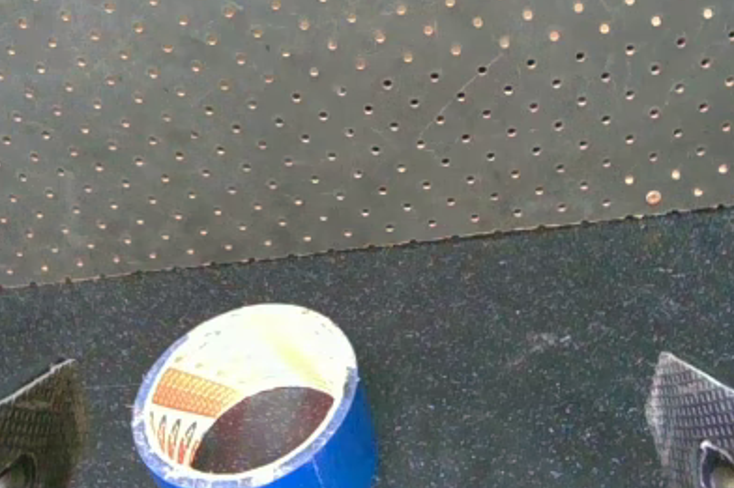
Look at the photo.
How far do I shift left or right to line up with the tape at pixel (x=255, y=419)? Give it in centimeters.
5.4 centimeters to the left.
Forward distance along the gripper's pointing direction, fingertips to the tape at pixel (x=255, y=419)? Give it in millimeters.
119 millimeters.
